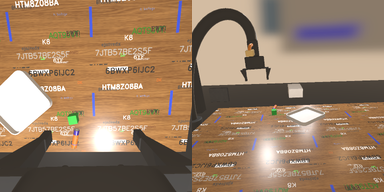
From the viewpoint of this photo, the spot at pixel (148, 10) is 0.29 metres away.
The tray at (18, 102) has a depth from the camera of 0.33 metres.
The camera sees the cube at (73, 119) at a depth of 0.32 metres.
The camera sees the battery at (75, 138) at a depth of 0.34 metres.
The z-distance from the camera to the spot at pixel (62, 34) is 0.30 metres.
The spot at pixel (143, 40) sits 0.30 metres from the camera.
The camera is separated from the spot at pixel (149, 35) by 0.30 metres.
Measured from the camera, the spot at pixel (66, 145) is 0.36 metres away.
